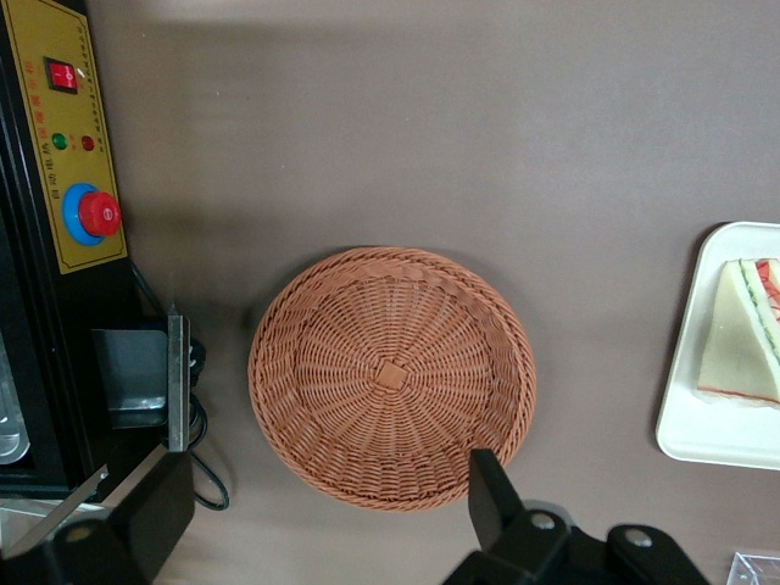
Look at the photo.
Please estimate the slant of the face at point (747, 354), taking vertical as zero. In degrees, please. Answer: 3 deg
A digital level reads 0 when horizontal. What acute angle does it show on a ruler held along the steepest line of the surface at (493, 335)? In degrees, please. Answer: 64 deg
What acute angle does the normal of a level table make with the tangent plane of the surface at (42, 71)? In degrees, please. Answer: 2 deg
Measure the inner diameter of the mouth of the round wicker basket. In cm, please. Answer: 27.3 centimeters
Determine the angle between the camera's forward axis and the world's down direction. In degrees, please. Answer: 16 deg
